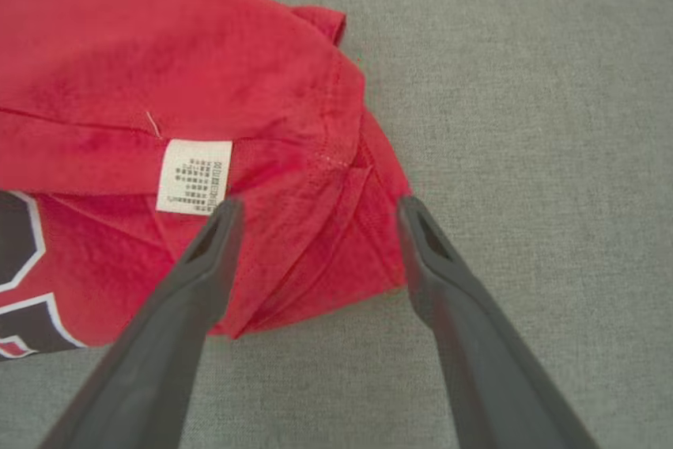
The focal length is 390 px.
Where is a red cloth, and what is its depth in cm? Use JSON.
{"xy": [13, 51], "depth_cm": 15.9}
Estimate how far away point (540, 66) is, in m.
0.200
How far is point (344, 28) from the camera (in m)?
0.199
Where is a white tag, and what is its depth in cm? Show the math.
Pixel: (196, 159)
Endpoints: (189, 214), (198, 141)
Span in pixels = √((198 − 189)² + (214 − 141)²) = 74 px
Actual span ≈ 3.1 cm
Depth = focal length × actual span ÷ span in pixels = 390 × 3.1 ÷ 74 = 16.3 cm
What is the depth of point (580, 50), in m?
0.204
